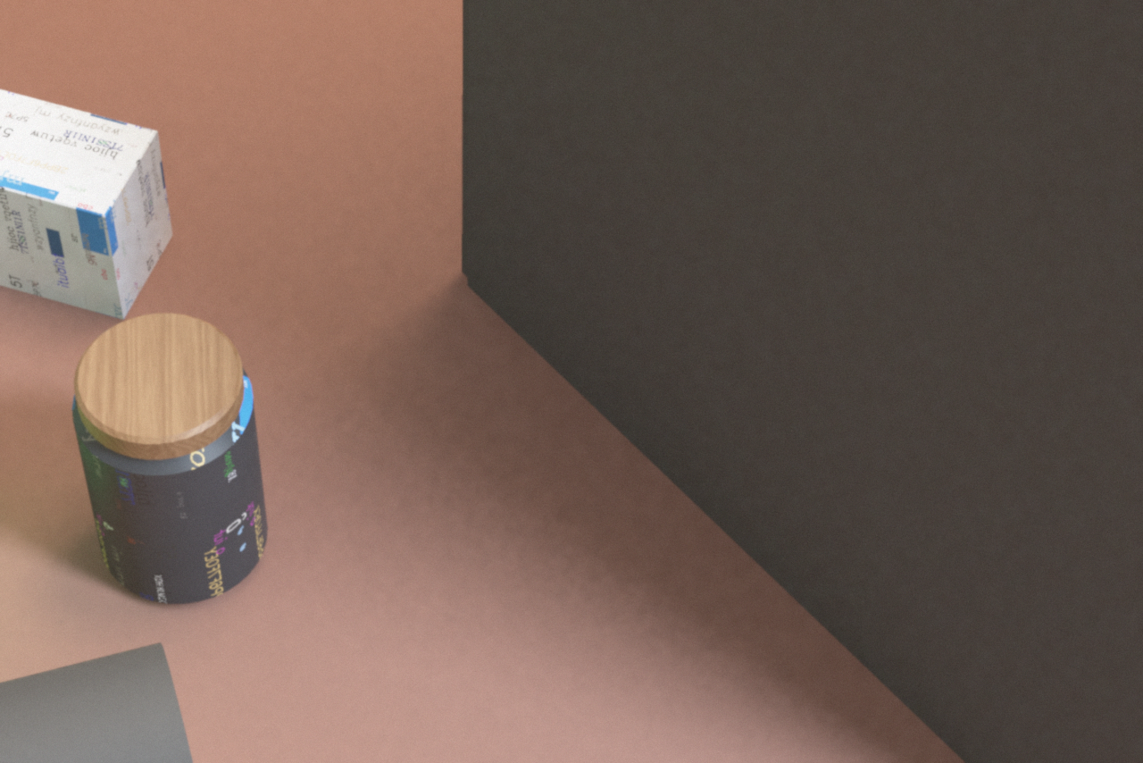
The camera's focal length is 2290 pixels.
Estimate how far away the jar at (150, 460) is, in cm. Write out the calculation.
Physical size ≈ 7.5 cm
Opposite edges: (84, 470), (258, 445)
Size in the image = √((258 - 84)² + (470 - 445)²) = 176 px
Depth = focal length × physical size / size in the image = 2290 × 7.5 / 176 = 97.6 cm
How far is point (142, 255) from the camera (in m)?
1.153
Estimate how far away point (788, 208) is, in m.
0.903
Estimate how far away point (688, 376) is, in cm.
103.8
